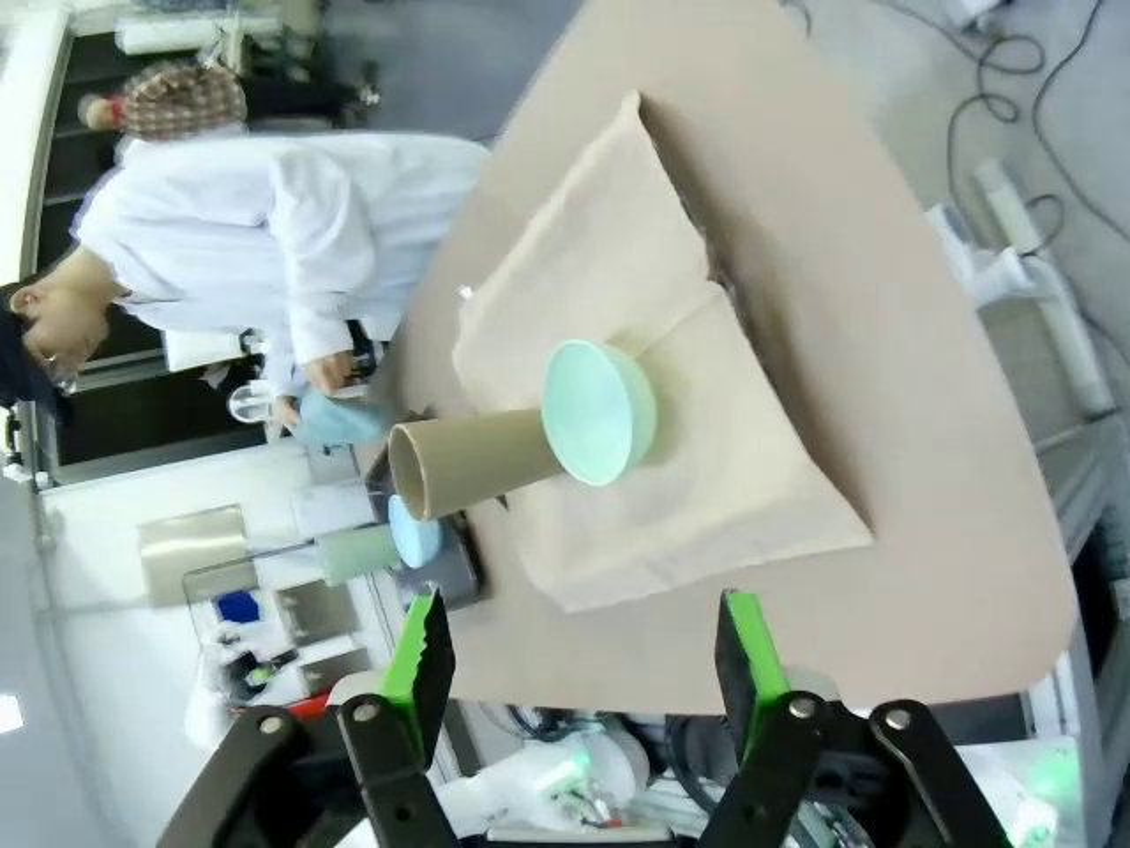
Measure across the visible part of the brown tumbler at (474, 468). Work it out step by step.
Actual size ≈ 7.4 cm
Edges: (456, 420), (486, 499)
Apparent size = √((486 − 456)² + (499 − 420)²) = 85 px
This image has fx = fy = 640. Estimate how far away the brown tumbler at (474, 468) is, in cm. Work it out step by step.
Depth = focal length × actual size ÷ apparent size = 640 × 7.4 ÷ 85 = 55.7 cm
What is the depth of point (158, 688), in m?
3.569
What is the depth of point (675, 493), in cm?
48.8
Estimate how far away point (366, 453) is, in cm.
124.1
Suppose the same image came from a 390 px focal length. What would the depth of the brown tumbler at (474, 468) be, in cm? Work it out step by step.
Depth = focal length × actual size ÷ apparent size = 390 × 7.4 ÷ 85 = 34.0 cm
